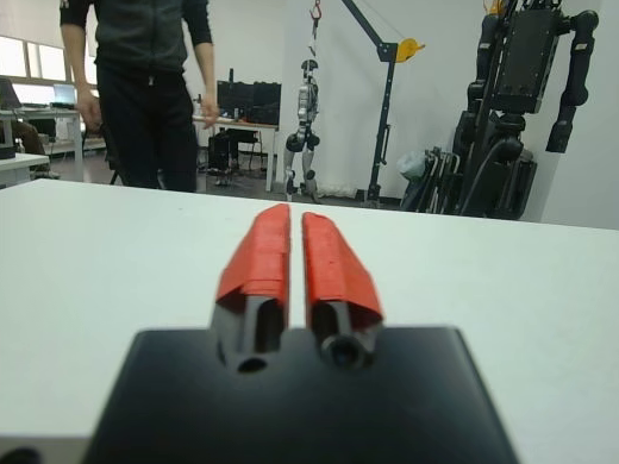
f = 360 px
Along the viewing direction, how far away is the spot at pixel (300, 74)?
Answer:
Around 3.64 m
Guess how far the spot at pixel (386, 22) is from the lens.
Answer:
Around 3.34 m
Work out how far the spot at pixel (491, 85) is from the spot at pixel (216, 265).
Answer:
Around 2.25 m
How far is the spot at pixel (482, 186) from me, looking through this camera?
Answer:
Around 2.09 m
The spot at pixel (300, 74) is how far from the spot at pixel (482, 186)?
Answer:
Around 2.30 m
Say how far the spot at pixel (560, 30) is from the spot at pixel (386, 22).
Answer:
Around 1.83 m
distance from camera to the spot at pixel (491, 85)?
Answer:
Around 2.11 m
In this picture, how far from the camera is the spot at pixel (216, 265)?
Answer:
Around 0.37 m
